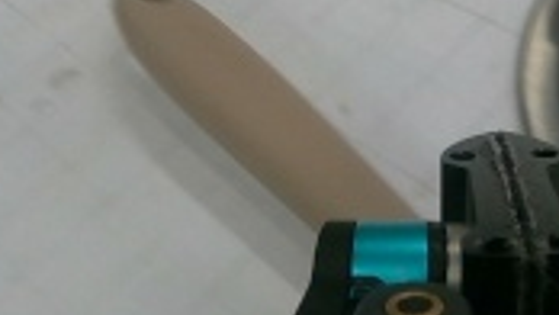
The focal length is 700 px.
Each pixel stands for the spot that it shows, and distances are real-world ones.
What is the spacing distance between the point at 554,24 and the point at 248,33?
0.081 metres

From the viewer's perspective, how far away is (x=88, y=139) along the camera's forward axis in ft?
0.621

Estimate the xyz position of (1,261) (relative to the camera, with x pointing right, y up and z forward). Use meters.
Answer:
(-0.061, -0.024, 0.174)

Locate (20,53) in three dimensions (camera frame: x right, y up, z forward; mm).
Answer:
(-71, 30, 219)

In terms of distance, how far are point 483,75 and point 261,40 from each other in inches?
2.42

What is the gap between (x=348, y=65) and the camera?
0.177 meters

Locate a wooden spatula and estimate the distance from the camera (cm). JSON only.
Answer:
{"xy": [242, 107], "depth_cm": 16.4}

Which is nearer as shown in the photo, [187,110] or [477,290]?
[477,290]

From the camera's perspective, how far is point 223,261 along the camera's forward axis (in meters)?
0.155

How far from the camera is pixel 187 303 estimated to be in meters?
0.151

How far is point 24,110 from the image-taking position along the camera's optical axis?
203 mm

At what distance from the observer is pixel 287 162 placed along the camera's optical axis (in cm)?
15.1

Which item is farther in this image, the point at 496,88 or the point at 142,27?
the point at 142,27

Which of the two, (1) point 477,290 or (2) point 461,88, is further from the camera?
(2) point 461,88

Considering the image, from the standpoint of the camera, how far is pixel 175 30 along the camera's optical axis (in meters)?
0.180

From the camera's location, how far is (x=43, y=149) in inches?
7.56

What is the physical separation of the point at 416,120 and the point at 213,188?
49 mm
